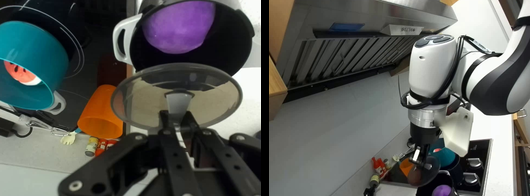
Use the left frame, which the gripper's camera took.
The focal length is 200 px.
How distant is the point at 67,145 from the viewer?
619 mm

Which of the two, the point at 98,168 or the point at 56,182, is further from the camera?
the point at 56,182

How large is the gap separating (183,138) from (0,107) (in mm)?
523

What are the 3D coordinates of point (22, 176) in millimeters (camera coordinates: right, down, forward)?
(-305, 222, 576)

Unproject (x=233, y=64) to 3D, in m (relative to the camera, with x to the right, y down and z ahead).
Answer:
(0.107, -0.035, 0.202)

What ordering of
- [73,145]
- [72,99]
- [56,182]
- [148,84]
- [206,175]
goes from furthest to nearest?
[73,145], [56,182], [72,99], [148,84], [206,175]

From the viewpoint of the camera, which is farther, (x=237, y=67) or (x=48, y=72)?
(x=48, y=72)

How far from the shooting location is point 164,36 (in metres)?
0.207

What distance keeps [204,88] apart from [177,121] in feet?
0.120

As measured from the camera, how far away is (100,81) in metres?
0.373

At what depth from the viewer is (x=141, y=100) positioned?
15.8 centimetres

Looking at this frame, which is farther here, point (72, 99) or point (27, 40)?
point (72, 99)

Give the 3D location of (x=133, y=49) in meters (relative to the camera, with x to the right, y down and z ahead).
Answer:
(0.003, -0.051, 0.209)

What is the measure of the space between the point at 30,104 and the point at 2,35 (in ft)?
0.375

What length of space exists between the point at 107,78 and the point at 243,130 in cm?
33.0

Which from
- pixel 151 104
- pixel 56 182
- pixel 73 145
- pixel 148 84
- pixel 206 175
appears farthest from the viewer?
pixel 73 145

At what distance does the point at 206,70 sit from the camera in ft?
0.414

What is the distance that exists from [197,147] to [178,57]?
0.143 meters

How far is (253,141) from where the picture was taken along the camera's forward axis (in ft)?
0.368

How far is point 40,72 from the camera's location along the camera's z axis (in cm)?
25.4

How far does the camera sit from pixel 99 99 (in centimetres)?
34.6

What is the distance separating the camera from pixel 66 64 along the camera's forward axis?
0.315m

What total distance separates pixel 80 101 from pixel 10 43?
0.689 feet
